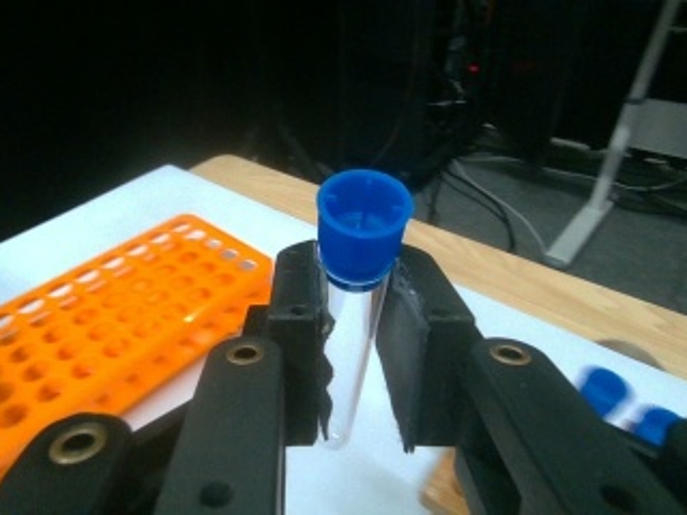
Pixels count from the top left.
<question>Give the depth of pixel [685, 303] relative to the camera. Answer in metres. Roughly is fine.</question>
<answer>1.3</answer>
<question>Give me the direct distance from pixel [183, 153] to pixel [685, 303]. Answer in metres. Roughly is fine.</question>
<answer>1.5</answer>
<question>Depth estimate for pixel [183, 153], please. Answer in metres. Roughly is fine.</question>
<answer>1.5</answer>
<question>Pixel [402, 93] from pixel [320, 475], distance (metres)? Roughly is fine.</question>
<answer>1.4</answer>
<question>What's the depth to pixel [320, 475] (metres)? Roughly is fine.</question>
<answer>0.3</answer>
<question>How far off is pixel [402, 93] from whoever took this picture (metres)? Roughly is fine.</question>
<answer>1.5</answer>
